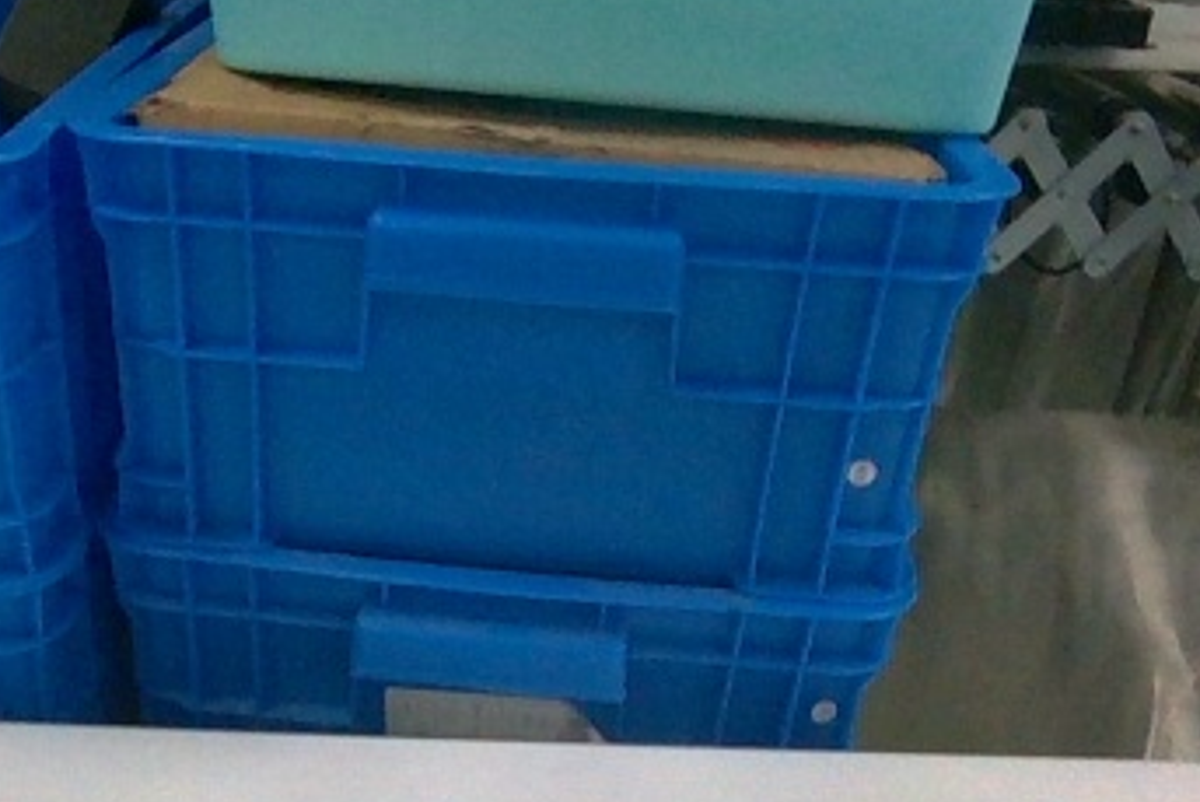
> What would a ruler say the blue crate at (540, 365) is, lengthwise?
288 mm
